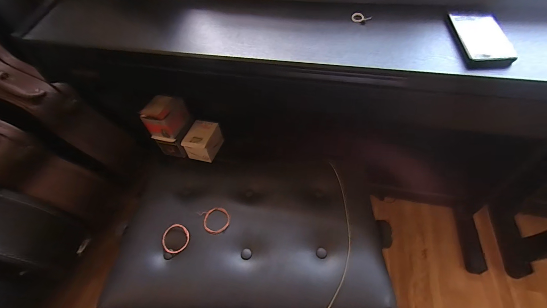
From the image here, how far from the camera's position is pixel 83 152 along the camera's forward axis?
3.560 ft

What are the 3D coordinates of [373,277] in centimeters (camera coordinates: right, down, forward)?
(18.6, 23.0, 48.4)

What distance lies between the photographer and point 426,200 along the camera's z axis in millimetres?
1126

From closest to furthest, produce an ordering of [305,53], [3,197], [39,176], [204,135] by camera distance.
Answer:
[305,53] < [3,197] < [39,176] < [204,135]

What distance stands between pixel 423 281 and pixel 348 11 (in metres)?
0.95

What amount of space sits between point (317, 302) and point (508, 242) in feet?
3.24

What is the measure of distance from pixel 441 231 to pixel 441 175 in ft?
0.76

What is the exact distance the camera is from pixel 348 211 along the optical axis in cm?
57.1

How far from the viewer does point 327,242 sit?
529 mm

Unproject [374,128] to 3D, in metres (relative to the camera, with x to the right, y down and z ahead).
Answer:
(0.427, -0.109, 1.101)

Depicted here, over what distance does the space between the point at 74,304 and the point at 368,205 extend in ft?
3.89

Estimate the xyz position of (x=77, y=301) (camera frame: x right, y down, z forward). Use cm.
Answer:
(-77.7, 58.4, 103.3)

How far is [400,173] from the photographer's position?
112.3cm

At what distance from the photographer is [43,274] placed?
93.9 cm

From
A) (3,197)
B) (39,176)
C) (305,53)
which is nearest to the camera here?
(305,53)

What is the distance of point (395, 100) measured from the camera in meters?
1.01

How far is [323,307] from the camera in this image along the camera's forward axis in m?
0.46

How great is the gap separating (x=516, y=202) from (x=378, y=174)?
48.2cm

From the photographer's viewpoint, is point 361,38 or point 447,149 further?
point 447,149

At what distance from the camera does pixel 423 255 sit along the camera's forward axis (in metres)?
1.02

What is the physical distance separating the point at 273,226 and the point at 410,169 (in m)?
0.80

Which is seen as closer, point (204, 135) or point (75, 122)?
point (75, 122)

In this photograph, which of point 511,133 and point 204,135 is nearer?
point 511,133
